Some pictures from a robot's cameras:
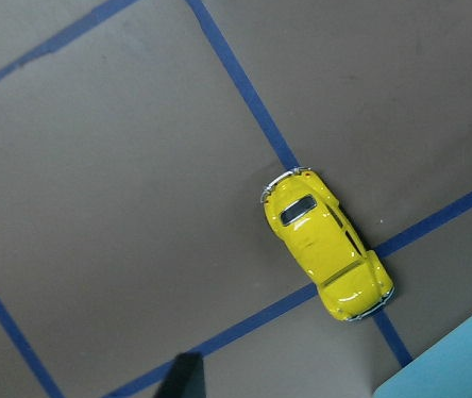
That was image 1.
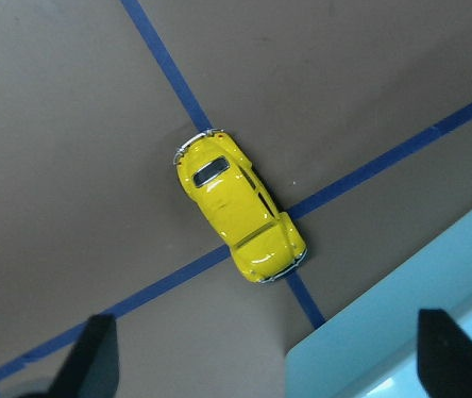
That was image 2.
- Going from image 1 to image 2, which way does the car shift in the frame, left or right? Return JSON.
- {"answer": "left"}
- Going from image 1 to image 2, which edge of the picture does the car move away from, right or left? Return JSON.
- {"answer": "right"}
